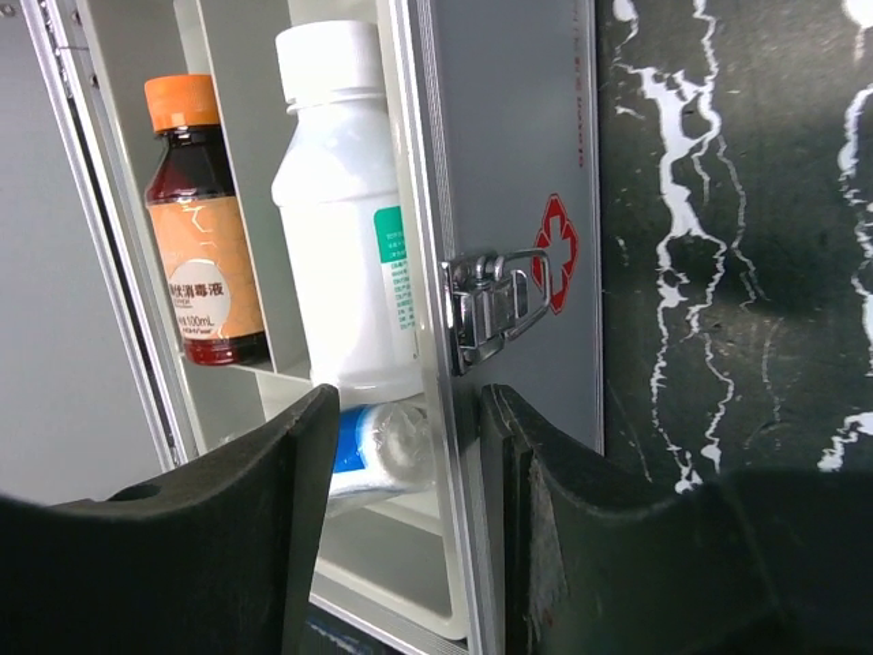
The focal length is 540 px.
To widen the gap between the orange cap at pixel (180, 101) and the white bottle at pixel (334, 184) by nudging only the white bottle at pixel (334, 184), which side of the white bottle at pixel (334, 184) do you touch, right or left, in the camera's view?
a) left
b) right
a
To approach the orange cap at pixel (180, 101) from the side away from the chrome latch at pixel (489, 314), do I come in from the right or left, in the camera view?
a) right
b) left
b
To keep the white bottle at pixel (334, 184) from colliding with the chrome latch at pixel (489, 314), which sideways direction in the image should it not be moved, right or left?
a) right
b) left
a
